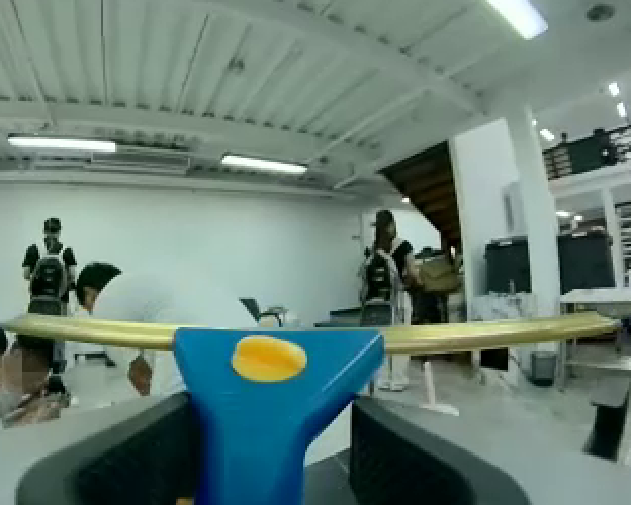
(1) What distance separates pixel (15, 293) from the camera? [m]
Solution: 3.077
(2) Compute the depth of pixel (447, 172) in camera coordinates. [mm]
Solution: 4428
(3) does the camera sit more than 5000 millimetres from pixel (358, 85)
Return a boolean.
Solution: False
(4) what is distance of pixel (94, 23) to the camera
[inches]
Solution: 60.1
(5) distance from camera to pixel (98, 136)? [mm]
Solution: 3152
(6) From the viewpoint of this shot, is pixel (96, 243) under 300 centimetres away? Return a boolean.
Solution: False
